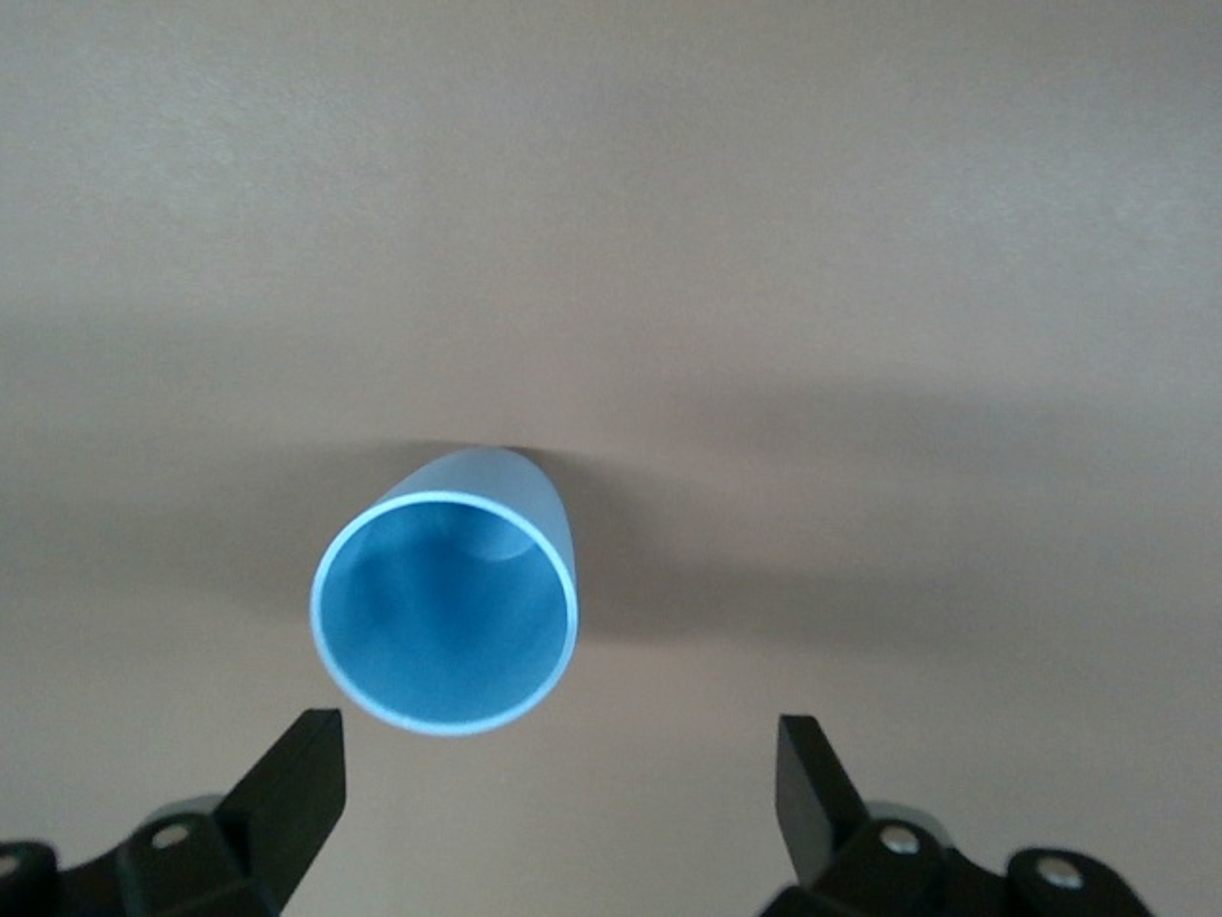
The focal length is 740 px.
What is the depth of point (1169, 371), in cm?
30.3
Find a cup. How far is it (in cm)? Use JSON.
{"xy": [443, 600], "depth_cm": 29.0}
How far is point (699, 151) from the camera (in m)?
0.28
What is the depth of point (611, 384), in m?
0.30
